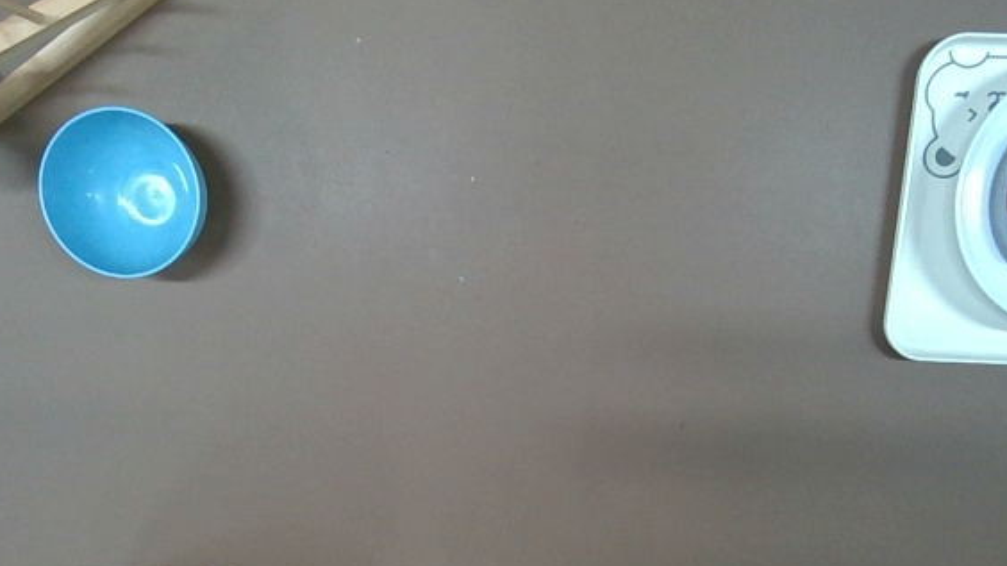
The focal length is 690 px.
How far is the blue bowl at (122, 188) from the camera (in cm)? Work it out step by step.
Physical size ≈ 13.3 cm
Edges: (64, 248), (176, 135)
Apparent size = √((176 - 64)² + (248 - 135)²) = 159 px
Distance from the camera = focal length × physical size / apparent size = 690 × 13.3 / 159 = 57.7 cm
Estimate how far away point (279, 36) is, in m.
0.584
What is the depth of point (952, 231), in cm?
58.7
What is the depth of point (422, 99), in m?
0.587
